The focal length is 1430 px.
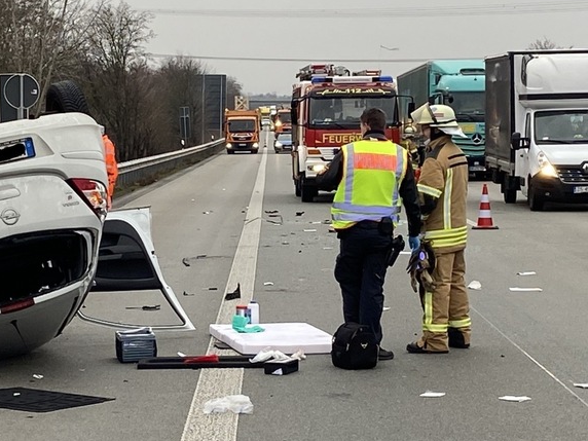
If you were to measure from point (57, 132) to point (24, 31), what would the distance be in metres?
30.1

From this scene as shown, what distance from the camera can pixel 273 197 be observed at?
36.8m

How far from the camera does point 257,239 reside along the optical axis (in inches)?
869

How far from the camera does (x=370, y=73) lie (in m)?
38.7

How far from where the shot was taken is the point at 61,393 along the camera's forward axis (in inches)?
345

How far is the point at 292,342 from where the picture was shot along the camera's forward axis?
34.5 feet

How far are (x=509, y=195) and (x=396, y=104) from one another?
359 cm

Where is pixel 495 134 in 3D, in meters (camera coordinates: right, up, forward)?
(4.86, 2.07, 34.68)

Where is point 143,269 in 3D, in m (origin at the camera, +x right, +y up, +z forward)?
(-1.17, -0.38, 11.09)

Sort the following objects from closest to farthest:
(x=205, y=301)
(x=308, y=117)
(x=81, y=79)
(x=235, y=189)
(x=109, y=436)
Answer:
1. (x=109, y=436)
2. (x=205, y=301)
3. (x=308, y=117)
4. (x=235, y=189)
5. (x=81, y=79)

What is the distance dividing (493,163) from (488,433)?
28.3m

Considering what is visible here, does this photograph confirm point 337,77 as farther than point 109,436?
Yes

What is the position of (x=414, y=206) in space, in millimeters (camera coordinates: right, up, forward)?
(901, 106, 10714)

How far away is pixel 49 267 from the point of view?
9801 millimetres

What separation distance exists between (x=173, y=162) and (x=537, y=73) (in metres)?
31.8

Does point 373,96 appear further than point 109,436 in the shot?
Yes

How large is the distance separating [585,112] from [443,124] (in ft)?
66.6

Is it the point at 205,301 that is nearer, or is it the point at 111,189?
the point at 111,189

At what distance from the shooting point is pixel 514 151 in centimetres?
3108

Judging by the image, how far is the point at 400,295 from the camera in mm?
14410

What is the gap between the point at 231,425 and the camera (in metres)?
7.76

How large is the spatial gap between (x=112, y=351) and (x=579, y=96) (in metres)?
21.9

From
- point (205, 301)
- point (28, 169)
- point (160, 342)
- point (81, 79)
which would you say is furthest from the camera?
point (81, 79)
